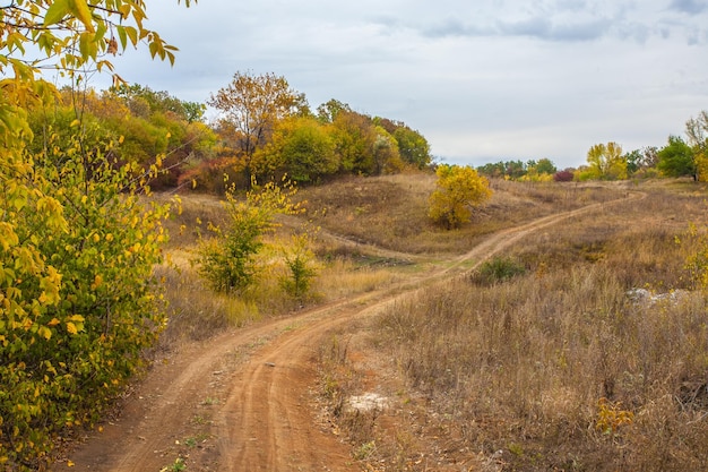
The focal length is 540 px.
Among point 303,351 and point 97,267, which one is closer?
point 97,267

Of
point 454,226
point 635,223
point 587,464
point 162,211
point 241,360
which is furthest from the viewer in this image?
point 454,226

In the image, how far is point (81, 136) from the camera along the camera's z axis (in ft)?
21.4

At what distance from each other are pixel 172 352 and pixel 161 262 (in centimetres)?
452

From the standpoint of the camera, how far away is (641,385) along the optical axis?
6816mm

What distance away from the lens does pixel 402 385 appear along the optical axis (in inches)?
348

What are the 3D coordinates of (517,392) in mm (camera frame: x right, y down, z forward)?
(2156, 2059, 7121)

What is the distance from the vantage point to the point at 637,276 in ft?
53.8

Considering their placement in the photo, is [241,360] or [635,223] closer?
[241,360]

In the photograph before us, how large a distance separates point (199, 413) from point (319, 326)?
636 centimetres

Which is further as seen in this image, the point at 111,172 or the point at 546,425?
the point at 111,172

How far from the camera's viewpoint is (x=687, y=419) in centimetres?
569

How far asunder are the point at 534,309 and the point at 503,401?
5.19m

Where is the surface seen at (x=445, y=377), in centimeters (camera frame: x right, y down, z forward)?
(143, 223, 851)

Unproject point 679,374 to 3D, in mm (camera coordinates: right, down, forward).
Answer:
(4249, 1803, 7055)

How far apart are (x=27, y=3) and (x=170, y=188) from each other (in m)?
51.5

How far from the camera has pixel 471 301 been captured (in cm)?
1377

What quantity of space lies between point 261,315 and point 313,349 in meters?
4.16

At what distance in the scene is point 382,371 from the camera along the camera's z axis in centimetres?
984

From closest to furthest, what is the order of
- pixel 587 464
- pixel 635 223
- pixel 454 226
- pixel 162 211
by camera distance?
pixel 587 464 < pixel 162 211 < pixel 635 223 < pixel 454 226

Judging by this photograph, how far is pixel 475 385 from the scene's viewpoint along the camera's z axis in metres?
7.69

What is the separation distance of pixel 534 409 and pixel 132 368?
5.13m

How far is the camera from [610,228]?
3011cm
